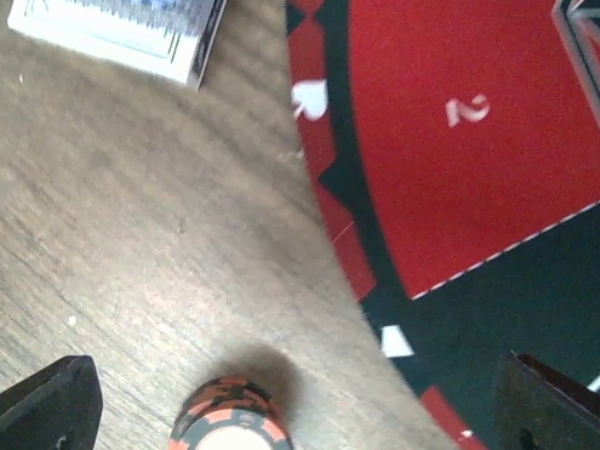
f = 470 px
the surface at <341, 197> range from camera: 6.8 in.
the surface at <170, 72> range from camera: 6.1 in.
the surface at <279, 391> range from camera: 7.1 in.
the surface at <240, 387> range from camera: 6.9 in.
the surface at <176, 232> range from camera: 7.0 in.
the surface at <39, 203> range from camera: 7.0 in.
